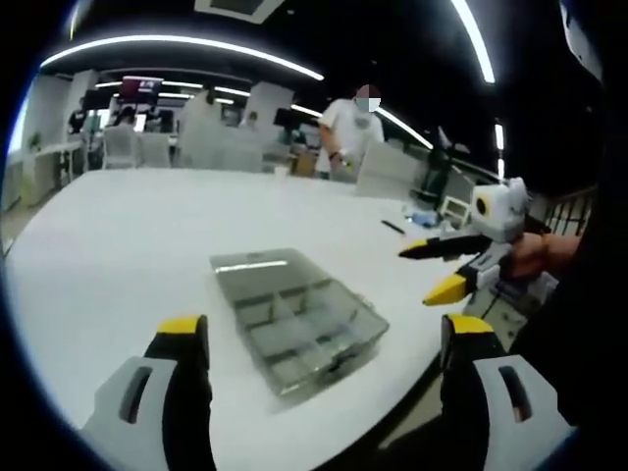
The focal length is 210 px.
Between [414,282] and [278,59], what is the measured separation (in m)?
3.952

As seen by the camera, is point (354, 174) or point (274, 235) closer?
point (274, 235)

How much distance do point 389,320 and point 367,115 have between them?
5.045 feet

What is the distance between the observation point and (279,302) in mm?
260

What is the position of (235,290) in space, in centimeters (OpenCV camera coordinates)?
(-11.8, 8.4, 25.4)

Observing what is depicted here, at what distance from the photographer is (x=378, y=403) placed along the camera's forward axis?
169mm

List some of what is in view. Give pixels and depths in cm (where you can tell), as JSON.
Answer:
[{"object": "white table", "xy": [119, 245]}, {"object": "clear plastic compartment box", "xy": [294, 320]}, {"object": "white shirt", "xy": [353, 137], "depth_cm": 145.4}]

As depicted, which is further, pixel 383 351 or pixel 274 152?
pixel 274 152

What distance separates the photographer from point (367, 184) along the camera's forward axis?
49.58 inches

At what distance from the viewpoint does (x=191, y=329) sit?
0.075 m

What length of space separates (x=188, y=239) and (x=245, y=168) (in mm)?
945

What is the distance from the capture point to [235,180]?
89.6cm

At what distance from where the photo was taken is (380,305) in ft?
1.138

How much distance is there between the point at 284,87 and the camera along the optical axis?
409.8cm

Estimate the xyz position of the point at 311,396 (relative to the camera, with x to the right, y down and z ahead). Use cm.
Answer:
(-1.2, 18.0, 16.9)

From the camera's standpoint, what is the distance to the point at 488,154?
372.4 centimetres

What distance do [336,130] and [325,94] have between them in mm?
3691

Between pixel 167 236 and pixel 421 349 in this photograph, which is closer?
pixel 421 349
